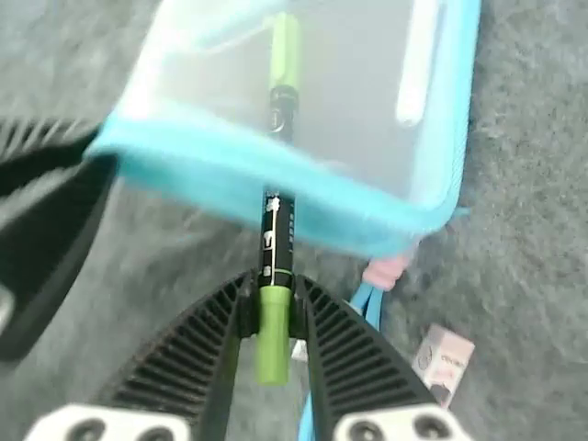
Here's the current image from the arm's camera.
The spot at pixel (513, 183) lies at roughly 20.4 cm from the camera.
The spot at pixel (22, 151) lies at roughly 13.9 cm from the camera.
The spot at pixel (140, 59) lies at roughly 20.1 cm from the camera.
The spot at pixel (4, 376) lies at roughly 19.3 cm from the camera.
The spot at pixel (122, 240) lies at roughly 19.7 cm from the camera.
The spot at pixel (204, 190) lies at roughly 17.9 cm from the camera.
